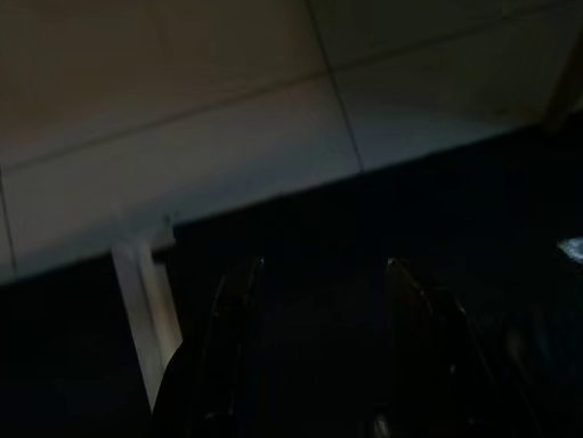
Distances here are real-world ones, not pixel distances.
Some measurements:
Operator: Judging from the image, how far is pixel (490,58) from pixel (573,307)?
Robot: 0.428 meters.
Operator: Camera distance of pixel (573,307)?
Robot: 0.641 meters.
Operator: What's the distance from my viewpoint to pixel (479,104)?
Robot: 0.764 meters.
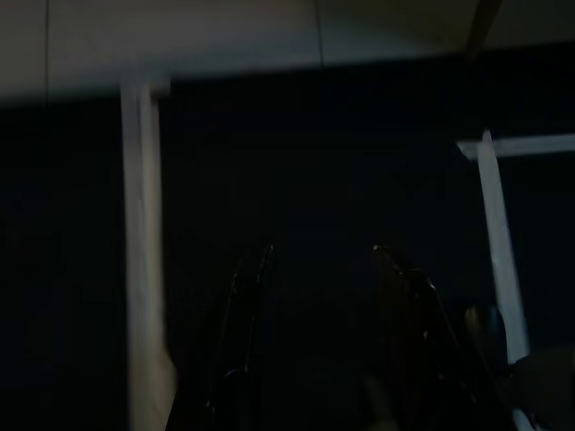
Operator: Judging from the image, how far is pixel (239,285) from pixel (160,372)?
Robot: 0.653 meters.
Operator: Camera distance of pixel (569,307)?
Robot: 0.623 meters.
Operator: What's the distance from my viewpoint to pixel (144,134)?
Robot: 0.715 meters.
